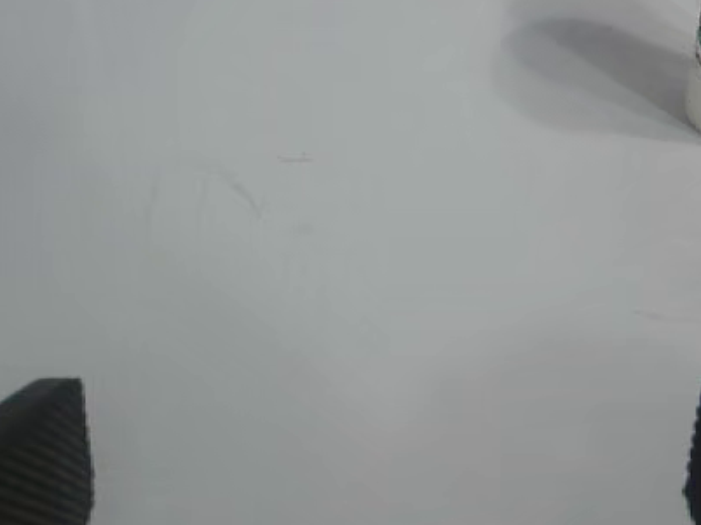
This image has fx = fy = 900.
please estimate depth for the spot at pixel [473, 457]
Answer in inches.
15.1 in
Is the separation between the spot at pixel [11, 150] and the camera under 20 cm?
Nope
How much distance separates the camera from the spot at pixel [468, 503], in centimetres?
37.3 cm
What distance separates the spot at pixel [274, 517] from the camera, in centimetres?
37.5 cm
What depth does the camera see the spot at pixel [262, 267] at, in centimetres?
44.3 cm
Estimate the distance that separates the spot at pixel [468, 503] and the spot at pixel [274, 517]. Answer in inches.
3.1 in
